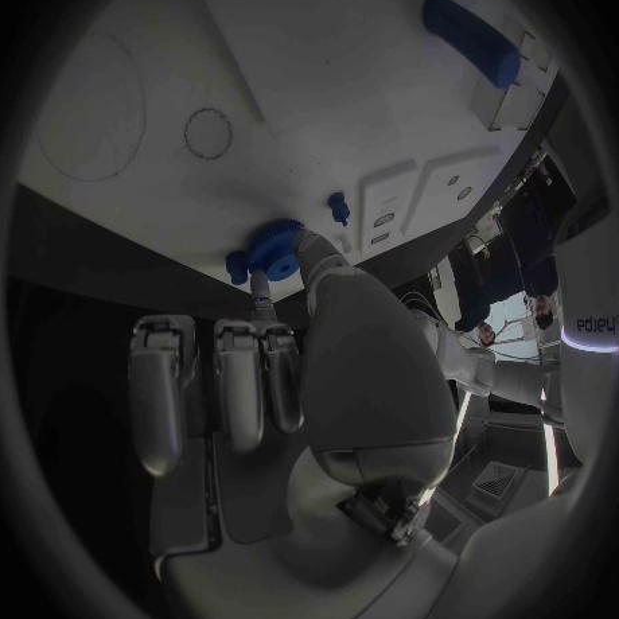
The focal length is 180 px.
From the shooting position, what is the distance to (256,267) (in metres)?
0.154

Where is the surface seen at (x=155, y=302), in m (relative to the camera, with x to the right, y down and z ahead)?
(-0.186, -0.006, 0.169)

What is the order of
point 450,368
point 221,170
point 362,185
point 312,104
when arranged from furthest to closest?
point 450,368 → point 362,185 → point 221,170 → point 312,104

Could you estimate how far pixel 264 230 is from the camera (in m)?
0.138

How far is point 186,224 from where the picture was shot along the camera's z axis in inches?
4.00

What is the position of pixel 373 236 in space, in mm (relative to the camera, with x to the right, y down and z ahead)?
(77, -70, 200)

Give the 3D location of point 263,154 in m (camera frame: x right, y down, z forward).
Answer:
(-0.026, -0.069, 0.083)

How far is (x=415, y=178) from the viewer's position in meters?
0.124

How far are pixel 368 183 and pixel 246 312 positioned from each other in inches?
10.63

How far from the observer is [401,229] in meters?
0.217

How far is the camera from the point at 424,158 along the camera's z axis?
113 mm

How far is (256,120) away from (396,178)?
0.110 m

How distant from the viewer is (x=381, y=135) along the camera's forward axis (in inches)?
3.56

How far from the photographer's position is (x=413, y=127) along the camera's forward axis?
0.086 meters

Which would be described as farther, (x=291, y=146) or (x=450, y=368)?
(x=450, y=368)

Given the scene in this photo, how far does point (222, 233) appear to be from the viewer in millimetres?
126

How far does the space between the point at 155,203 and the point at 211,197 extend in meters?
0.036

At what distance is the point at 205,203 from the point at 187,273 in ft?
0.269

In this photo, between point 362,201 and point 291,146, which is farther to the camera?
point 362,201

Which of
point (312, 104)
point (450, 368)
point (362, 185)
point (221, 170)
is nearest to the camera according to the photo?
point (312, 104)

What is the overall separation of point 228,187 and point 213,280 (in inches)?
4.40

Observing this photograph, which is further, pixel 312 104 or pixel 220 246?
pixel 220 246

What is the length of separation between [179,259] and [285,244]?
0.310 feet
